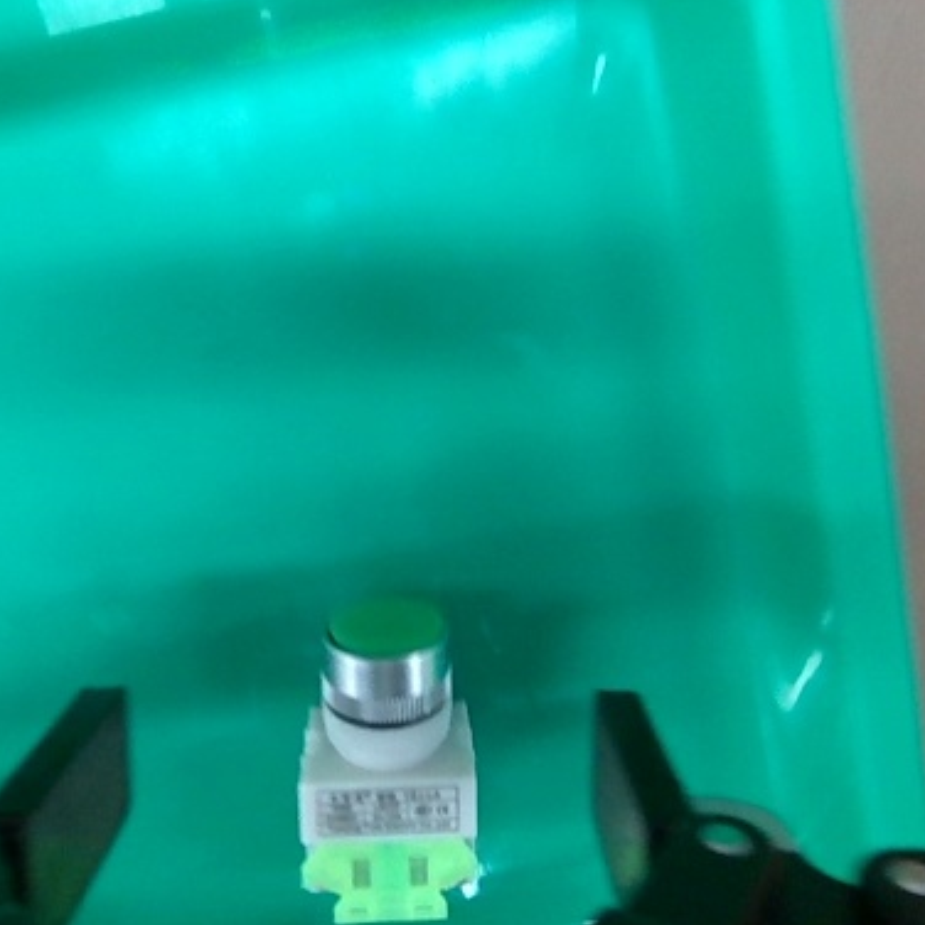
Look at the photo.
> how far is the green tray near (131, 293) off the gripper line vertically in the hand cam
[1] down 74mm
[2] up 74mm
[2] up 74mm
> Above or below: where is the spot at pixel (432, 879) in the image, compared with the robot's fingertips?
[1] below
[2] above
[1] below
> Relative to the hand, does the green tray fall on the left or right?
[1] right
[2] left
[2] left
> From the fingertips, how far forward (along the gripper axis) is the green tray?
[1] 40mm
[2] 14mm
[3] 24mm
[1] 40mm
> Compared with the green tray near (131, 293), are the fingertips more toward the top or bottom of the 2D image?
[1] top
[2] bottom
[2] bottom
